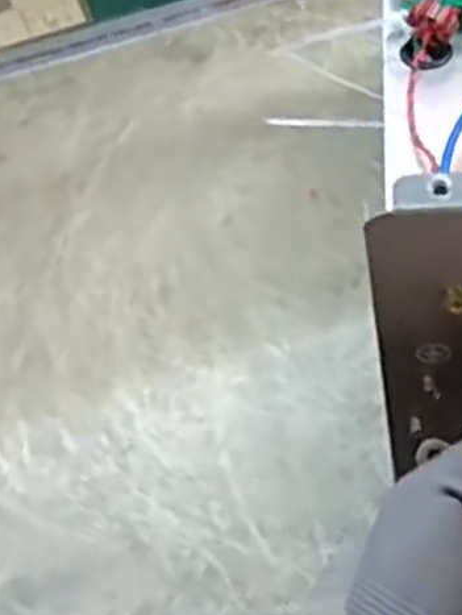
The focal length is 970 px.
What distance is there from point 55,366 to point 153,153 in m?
0.22

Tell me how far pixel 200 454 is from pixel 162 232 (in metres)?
0.21

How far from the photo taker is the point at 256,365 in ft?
2.41

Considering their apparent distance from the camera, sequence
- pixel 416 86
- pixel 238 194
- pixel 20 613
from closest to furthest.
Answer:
pixel 416 86, pixel 20 613, pixel 238 194

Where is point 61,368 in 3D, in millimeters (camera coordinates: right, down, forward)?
(-126, 44, 757)

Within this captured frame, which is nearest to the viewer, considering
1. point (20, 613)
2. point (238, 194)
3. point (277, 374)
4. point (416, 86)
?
point (416, 86)

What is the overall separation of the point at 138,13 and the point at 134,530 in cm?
53.8

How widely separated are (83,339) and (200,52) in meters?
0.33

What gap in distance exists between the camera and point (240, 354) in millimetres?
740

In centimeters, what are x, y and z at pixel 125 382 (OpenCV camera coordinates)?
(-7.6, 5.4, 73.7)

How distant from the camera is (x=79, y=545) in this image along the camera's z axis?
680 millimetres

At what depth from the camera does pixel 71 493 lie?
0.70m

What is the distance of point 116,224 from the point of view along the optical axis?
2.709ft

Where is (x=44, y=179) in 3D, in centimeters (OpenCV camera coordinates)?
(-16.4, -11.4, 87.0)

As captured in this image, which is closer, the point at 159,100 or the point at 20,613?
the point at 20,613

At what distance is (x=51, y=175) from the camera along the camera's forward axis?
870 mm

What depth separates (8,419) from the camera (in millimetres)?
742

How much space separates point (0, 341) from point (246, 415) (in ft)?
0.66

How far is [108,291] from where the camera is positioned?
0.79 metres

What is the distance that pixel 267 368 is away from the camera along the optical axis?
738 millimetres

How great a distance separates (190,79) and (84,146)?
0.12 m

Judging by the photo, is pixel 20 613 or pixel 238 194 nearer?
pixel 20 613

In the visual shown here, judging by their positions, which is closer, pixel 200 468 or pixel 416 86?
pixel 416 86
